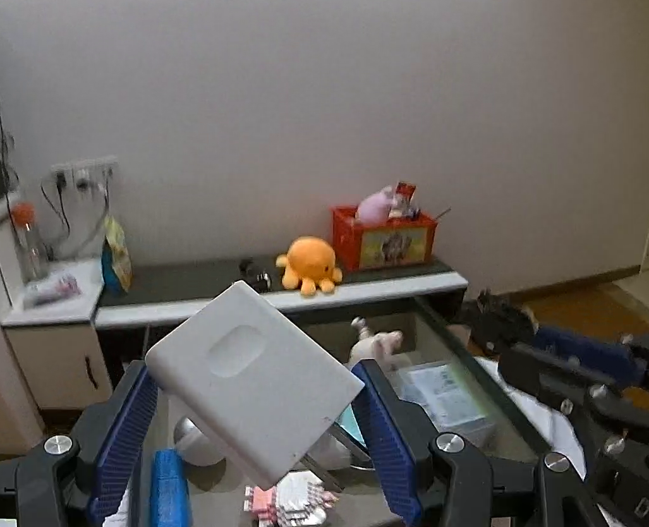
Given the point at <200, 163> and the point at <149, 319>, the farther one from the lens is the point at <200, 163>.
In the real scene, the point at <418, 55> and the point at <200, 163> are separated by 0.888 meters, point to point.
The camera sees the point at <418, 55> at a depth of 1.270 meters.
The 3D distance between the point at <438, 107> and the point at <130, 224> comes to 1.209 meters.
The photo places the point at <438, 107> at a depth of 1.377 meters.
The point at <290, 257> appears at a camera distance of 1.150 meters.
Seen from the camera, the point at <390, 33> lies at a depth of 1.205 meters.
